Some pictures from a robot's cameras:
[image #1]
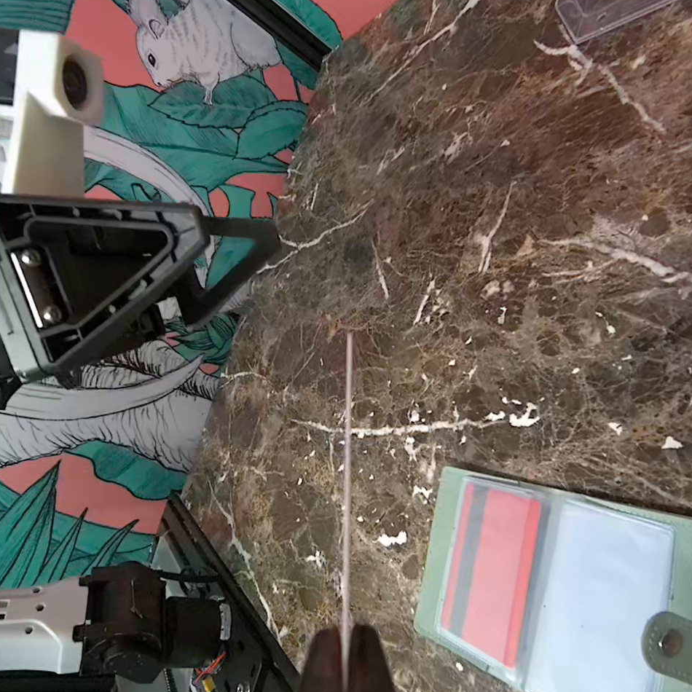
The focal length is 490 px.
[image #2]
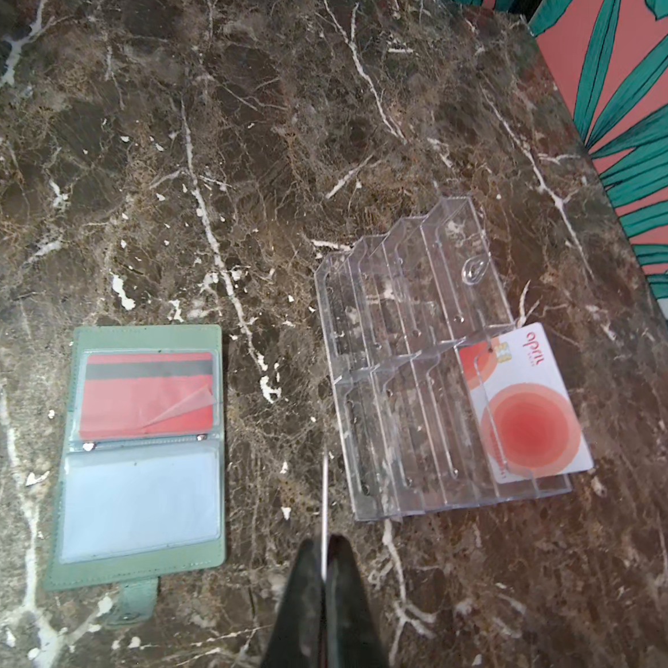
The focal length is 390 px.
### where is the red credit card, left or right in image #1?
right

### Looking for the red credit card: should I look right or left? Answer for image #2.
left

